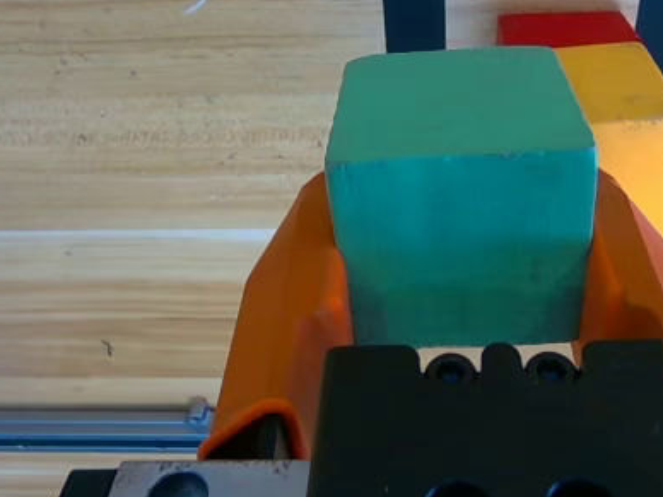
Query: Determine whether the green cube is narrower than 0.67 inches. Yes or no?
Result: No.
